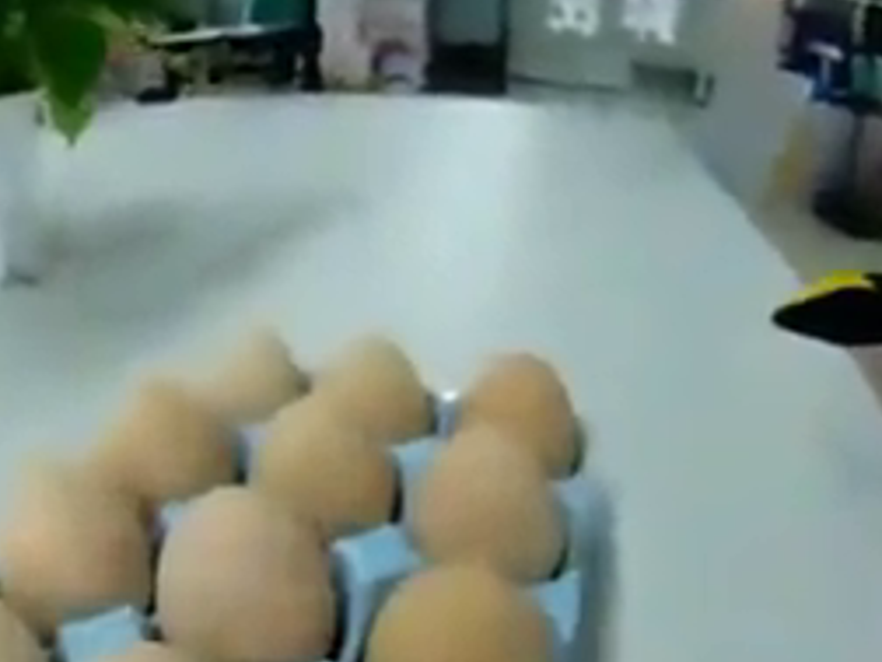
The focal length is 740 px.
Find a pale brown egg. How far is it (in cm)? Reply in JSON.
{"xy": [243, 576], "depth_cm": 14.8}
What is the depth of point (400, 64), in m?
5.32
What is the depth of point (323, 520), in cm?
17.9
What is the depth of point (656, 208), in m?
0.65
